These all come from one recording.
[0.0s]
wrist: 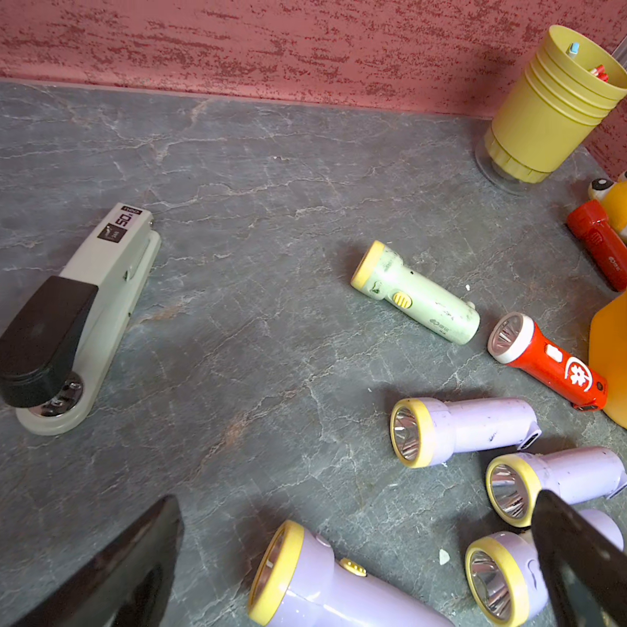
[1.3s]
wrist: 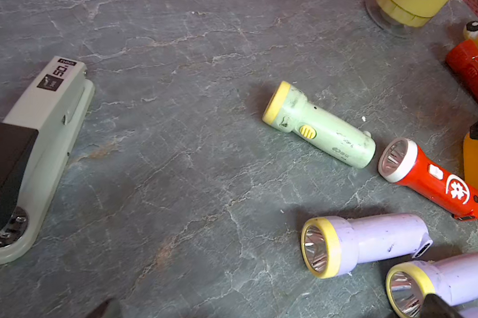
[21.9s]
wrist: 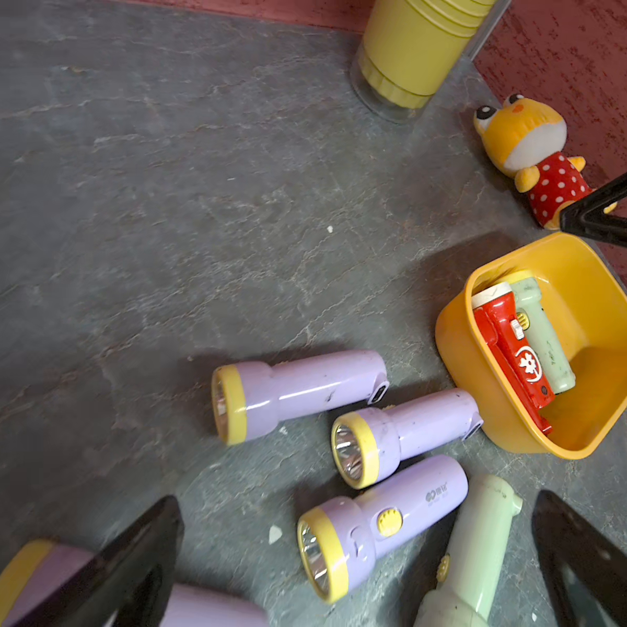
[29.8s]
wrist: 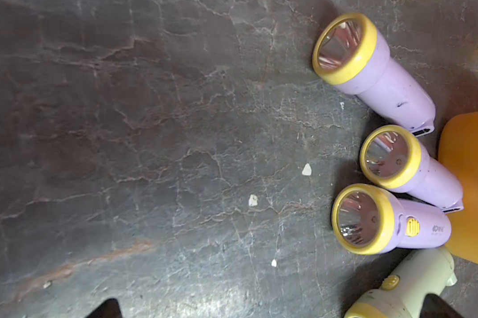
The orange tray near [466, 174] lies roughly 268 millimeters from the fingertips.
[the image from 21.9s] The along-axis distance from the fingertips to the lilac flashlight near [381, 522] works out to 74 millimeters.
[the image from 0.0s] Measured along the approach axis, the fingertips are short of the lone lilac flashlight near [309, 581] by 41 millimeters.
